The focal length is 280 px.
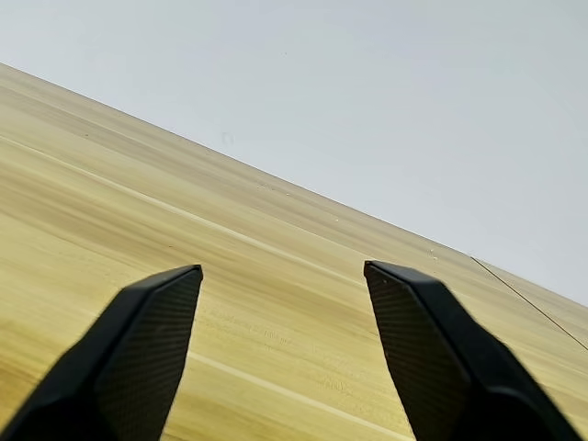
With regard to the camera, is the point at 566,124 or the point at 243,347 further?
the point at 566,124

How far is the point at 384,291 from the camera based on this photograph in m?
0.086

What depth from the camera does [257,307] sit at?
22.6 centimetres

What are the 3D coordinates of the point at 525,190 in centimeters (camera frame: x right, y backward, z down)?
(48.1, -57.4, -9.9)

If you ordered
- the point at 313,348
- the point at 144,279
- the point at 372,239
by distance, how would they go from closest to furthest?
the point at 144,279 → the point at 313,348 → the point at 372,239

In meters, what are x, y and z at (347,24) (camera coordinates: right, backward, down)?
(0.101, -0.510, -0.391)

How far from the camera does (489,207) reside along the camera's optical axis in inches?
23.58

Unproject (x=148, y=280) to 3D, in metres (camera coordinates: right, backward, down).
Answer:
(-0.039, -0.076, 0.011)

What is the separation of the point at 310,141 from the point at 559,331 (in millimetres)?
550

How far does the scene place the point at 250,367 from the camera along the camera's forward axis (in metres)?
0.175

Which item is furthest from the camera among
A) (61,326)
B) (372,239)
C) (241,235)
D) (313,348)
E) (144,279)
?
(372,239)

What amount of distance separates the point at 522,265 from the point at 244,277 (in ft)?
2.265

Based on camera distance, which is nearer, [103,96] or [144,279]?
[144,279]

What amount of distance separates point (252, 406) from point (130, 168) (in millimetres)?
339

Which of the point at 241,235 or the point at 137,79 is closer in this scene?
the point at 241,235

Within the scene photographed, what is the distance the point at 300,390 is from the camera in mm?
174

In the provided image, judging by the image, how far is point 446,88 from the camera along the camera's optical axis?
52.8 cm

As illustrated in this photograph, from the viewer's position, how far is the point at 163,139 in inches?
21.06

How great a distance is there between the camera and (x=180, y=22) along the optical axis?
543 mm

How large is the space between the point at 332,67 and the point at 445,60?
20.5cm

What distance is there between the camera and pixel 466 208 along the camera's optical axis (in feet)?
1.993

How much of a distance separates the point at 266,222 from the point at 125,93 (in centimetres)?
48.5
